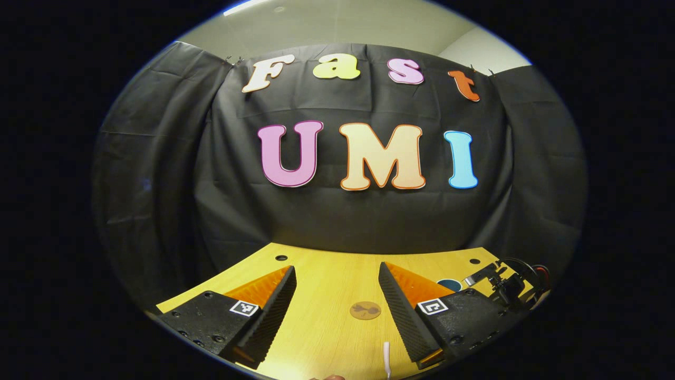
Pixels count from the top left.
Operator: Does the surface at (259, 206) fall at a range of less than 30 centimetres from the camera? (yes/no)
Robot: No
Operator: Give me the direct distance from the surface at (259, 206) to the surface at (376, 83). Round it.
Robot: Around 84 centimetres, point to point.
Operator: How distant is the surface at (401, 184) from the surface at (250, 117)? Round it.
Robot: Roughly 78 centimetres.
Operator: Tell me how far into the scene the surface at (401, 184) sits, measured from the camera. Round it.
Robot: The surface at (401, 184) sits about 64 centimetres away.
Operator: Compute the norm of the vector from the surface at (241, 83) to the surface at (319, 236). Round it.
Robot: About 104 centimetres apart.
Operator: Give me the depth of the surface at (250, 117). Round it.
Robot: I'd estimate 67 centimetres.
